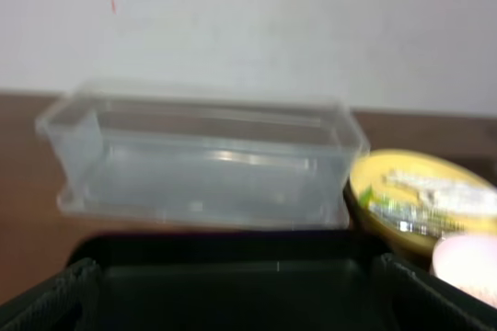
Report fingertip-to-bowl at (478, 260) range. Use cm. 28.3
